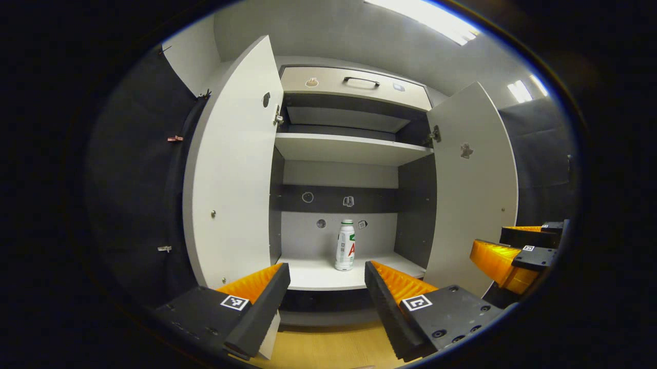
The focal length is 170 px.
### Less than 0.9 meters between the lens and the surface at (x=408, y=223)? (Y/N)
Y

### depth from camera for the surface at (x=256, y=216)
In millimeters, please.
Approx. 286 millimeters

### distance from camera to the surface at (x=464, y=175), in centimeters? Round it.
Approx. 31 centimeters

